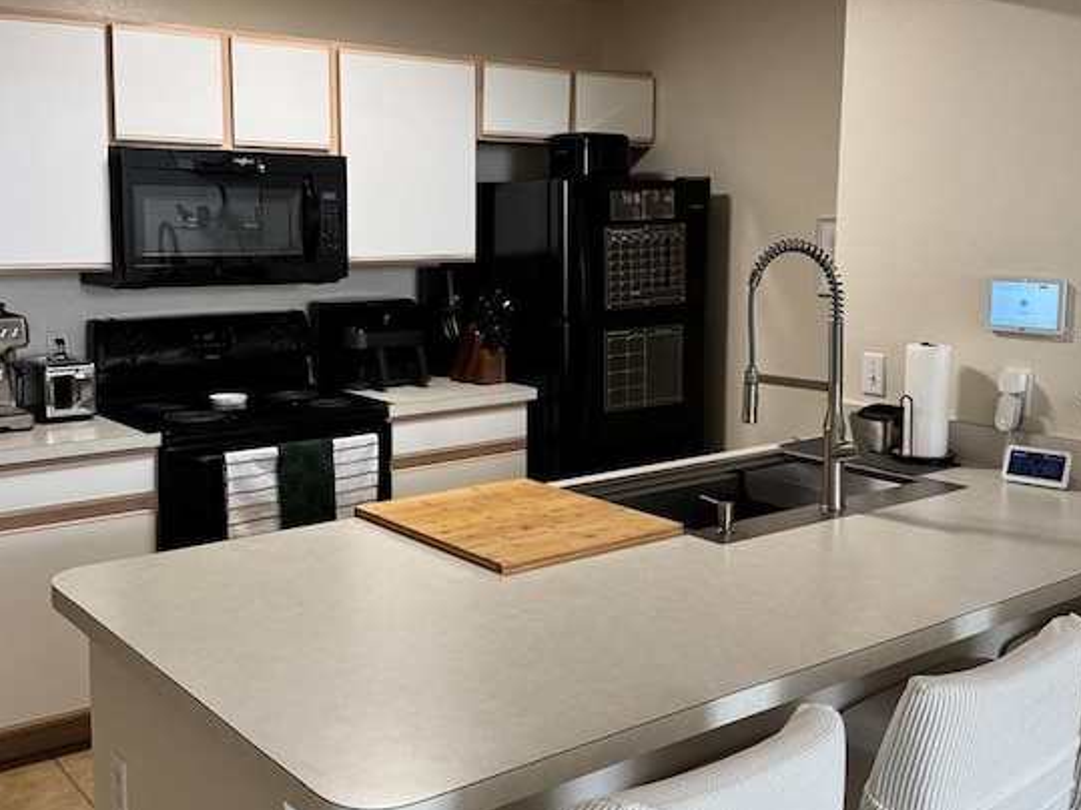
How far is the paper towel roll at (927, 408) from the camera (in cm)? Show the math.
Opposite edges: (927, 342), (927, 459)
True size ≈ 27.8 cm
Size in pixels = 459 − 342 = 117 px
Focal length ≈ 1190 px
Distance = focal length × true size ÷ size in pixels = 1190 × 27.8 ÷ 117 = 282.8 cm
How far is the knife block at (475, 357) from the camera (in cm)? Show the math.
Opposite edges: (474, 330), (475, 385)
True size ≈ 19.7 cm
Size in pixels = √((475 − 474)² + (385 − 330)²) = 55 px
Distance = focal length × true size ÷ size in pixels = 1190 × 19.7 ÷ 55 = 426.2 cm
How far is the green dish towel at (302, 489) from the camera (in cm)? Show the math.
Opposite edges: (306, 441), (306, 526)
True size ≈ 25.5 cm
Size in pixels = 526 − 441 = 85 px
Distance = focal length × true size ÷ size in pixels = 1190 × 25.5 ÷ 85 = 357.0 cm
